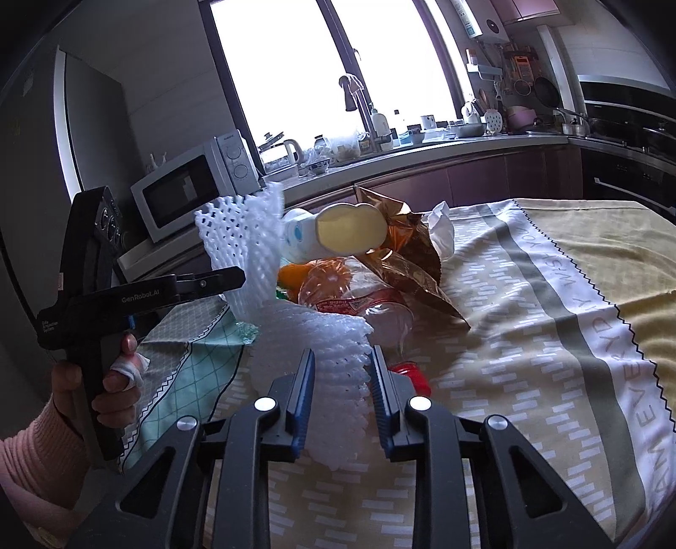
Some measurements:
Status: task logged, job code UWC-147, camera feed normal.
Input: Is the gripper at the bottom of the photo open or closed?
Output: Partly open
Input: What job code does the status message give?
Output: UWC-147
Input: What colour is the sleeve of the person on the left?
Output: The sleeve is pink.
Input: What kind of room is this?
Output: A kitchen
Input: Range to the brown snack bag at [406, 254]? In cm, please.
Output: 19.6
